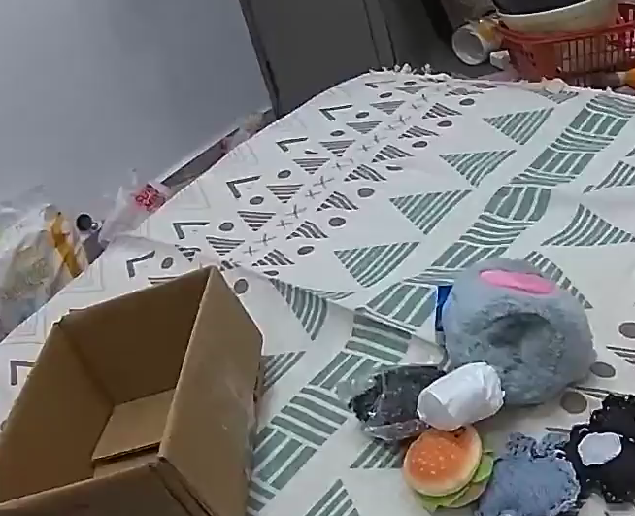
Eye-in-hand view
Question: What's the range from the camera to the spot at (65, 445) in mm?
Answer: 508

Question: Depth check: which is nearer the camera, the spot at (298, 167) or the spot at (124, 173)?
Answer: spot at (298, 167)

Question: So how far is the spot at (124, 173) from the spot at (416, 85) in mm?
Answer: 1036

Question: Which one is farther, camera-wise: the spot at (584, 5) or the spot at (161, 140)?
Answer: spot at (161, 140)

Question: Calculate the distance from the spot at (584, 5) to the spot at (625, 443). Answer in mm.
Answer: 555

